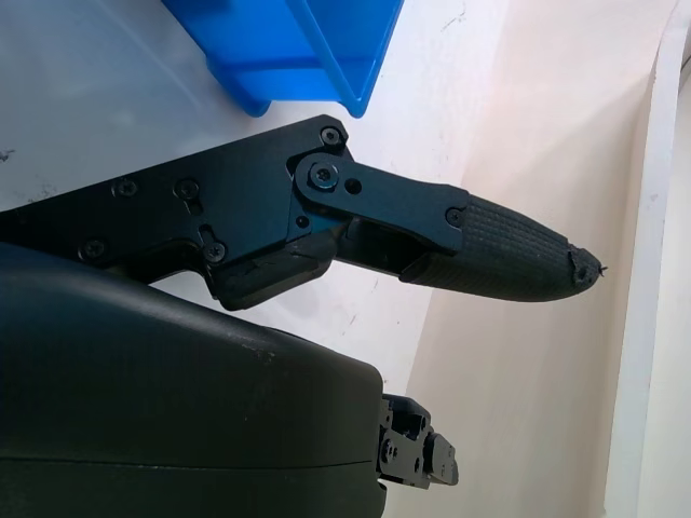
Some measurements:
<question>Depth-wise, how much farther is the spot at (503, 485) than the spot at (339, 83)?</question>
<answer>It's 46 cm farther away.</answer>
<question>The spot at (306, 304) vs the spot at (584, 85), which is nearer the lens?</question>
<answer>The spot at (306, 304) is closer to the camera.</answer>
<question>Estimate the distance from the camera to the spot at (617, 377).</question>
<answer>That's 51 cm.</answer>
